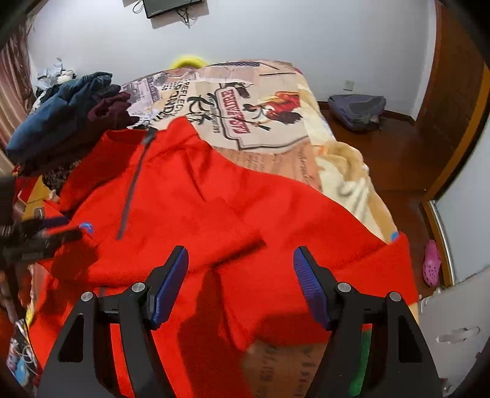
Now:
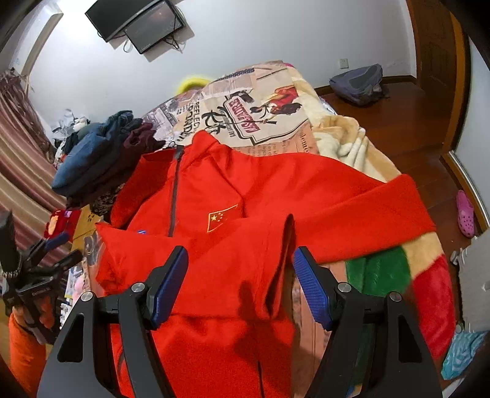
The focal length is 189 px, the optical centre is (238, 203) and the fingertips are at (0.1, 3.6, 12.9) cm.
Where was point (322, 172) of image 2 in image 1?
[323, 216]
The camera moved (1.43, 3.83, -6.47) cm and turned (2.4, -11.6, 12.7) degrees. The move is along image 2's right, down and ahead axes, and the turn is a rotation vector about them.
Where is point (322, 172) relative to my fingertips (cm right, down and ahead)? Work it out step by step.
Match in image 1: (323, 216)
Lens distortion: small
With the camera's turn undone = (323, 216) rotated by (-2.4, 11.6, -12.7) degrees = (376, 200)
Shift in x = 376 - 322 = 54 px
Pixels from centre = 376 - 238 = 138 px
Depth = (focal length * move right - pixels from centre * move ahead) / shift = (189 * 1.43 - 138 * (-6.47)) / 54 = (270.27 - (-892.86)) / 54 = 1163.13 / 54 = 21.5 cm
Right of the camera ~ 10.5 cm
Down from the camera ~ -3.8 cm
Offset = (right, down, depth) - fingertips = (10.5, -3.8, 21.5) - (0.1, 3.6, 12.9) = (10.4, -7.4, 8.6) cm
Between the fingers? no
